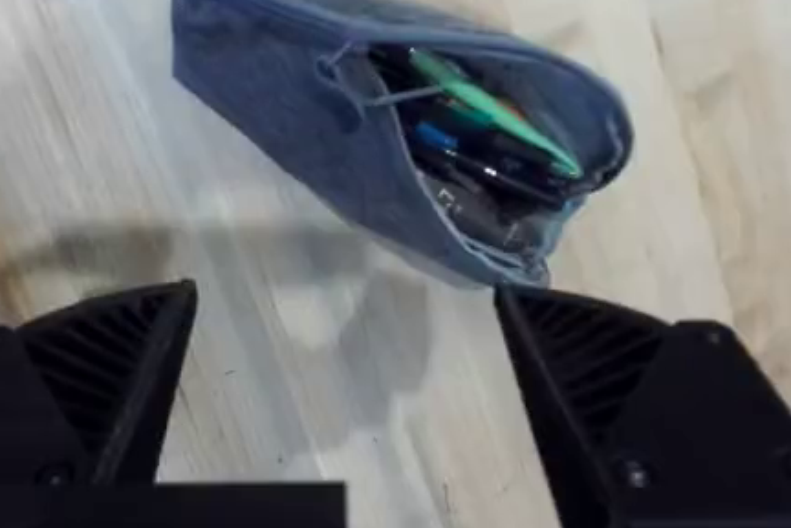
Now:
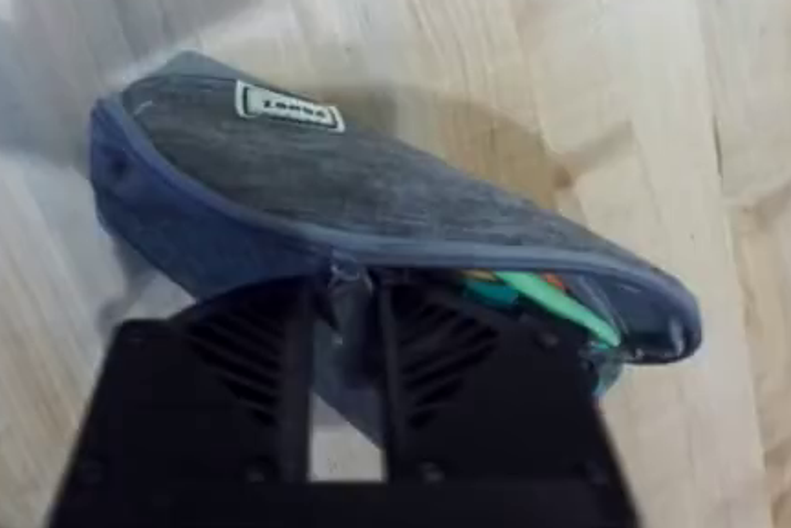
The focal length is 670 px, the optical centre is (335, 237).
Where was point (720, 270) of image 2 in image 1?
[672, 145]
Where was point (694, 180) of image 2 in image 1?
[641, 67]
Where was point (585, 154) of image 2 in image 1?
[547, 42]
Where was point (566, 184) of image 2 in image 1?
hidden
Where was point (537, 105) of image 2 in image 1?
[505, 1]
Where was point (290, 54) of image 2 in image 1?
out of view
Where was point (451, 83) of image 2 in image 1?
out of view
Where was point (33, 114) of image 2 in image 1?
out of view
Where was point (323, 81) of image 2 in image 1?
out of view
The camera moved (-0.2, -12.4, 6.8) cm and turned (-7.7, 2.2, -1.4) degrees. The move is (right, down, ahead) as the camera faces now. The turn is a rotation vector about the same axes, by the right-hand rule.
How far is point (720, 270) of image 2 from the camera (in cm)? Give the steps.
In image 1: (672, 145)
Lens distortion: small
With the camera's turn undone = (672, 145) rotated by (7.7, -2.2, 1.4) degrees = (652, 62)
Shift in y = 62 - 270 = -208 px
Pixels from centre = 62 - 237 = -175 px
Depth = (focal length * move down - pixels from centre * move ahead) / shift = (670 * (-12.4) - (-175) * 6.8) / (-208) = (-8308 - (-1190)) / (-208) = -7118 / (-208) = 34.2 cm
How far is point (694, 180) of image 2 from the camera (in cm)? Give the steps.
In image 1: (641, 67)
Lens distortion: small
With the camera's turn undone = (641, 67) rotated by (7.7, -2.2, 1.4) degrees = (628, -21)
Shift in y = -21 - 180 = -201 px
Pixels from centre = -21 - 237 = -258 px
Depth = (focal length * move down - pixels from centre * move ahead) / shift = (670 * (-12.4) - (-258) * 6.8) / (-201) = (-8308 - (-1754.4)) / (-201) = -6553.6 / (-201) = 32.6 cm
